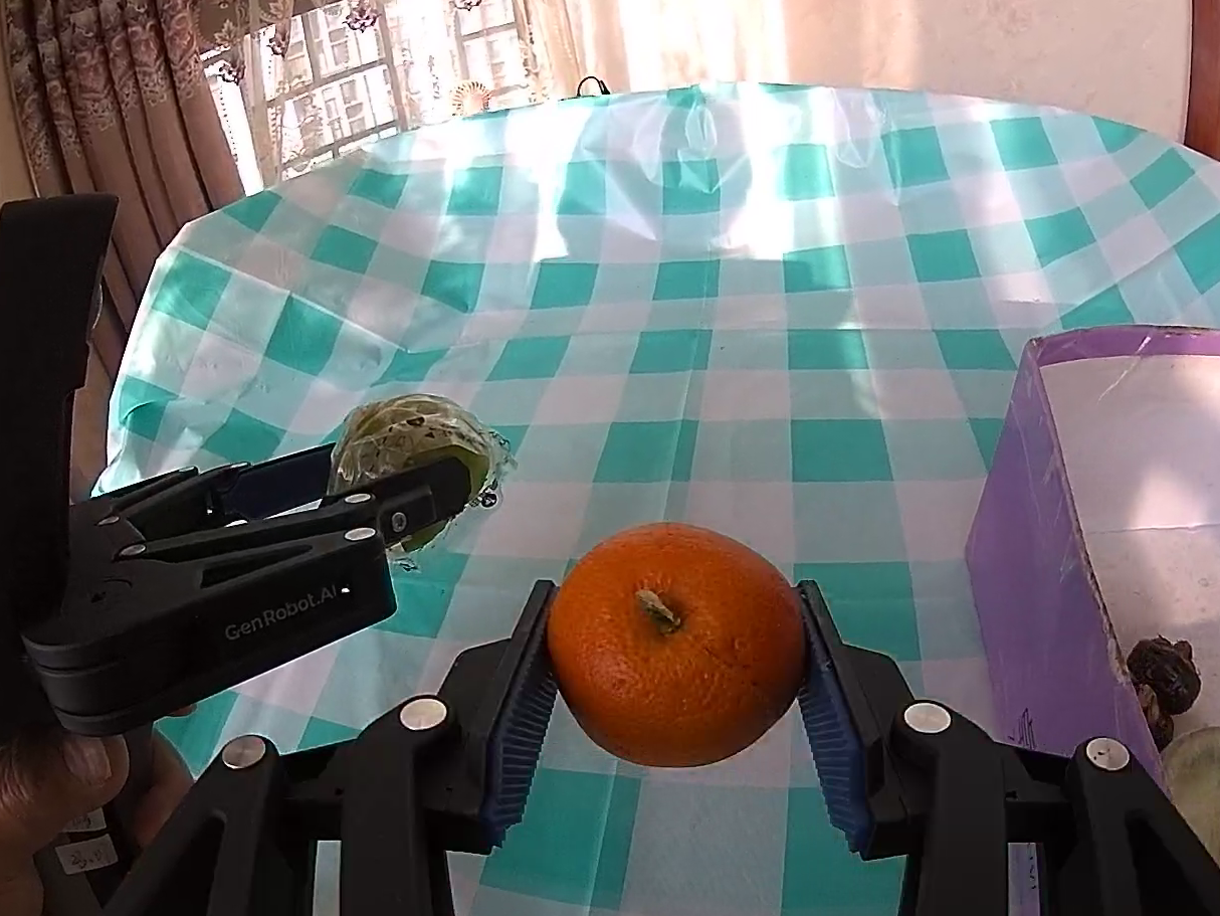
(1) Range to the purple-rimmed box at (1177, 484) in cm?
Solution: 24.5 cm
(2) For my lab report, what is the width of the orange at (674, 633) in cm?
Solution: 4.1 cm
